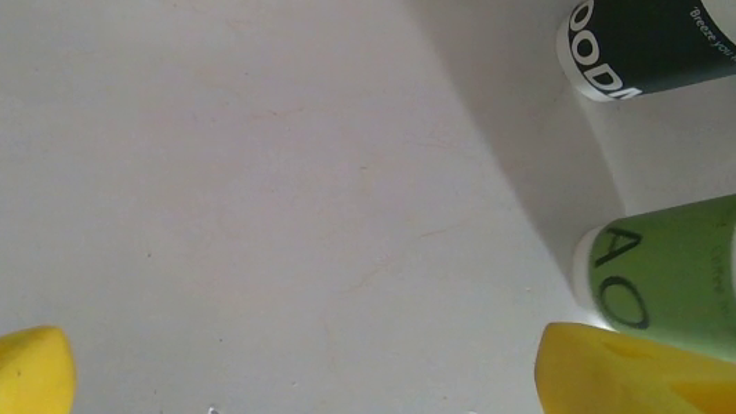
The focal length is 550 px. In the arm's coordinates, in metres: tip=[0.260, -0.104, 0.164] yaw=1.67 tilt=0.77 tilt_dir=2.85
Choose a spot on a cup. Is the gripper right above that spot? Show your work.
Cup: at (657, 31)
Where the gripper would land: (182, 315)
Error right in the picture ≈ 0.214 m
Error up in the picture ≈ 0.130 m
Picture right, in the arm's axes = (cos(yaw), sin(yaw)) = (cos(1.67), sin(1.67)) = (-0.099, 0.995)
Picture up, in the arm's axes = (-sin(yaw), cos(yaw)) = (-0.995, -0.099)
Move = error right × picture right + error up × picture up = 0.214 × (-0.099, 0.995) + 0.130 × (-0.995, -0.099) = (-0.151, 0.200) m
New position = tip + move = (0.260, -0.104) + (-0.151, 0.200) = (0.109, 0.096) m
Length of the move = √((-0.151)² + 0.200²) = 0.251 m
Lined up (within 0.02 m)? 0.251 ≥ 0.02, so no
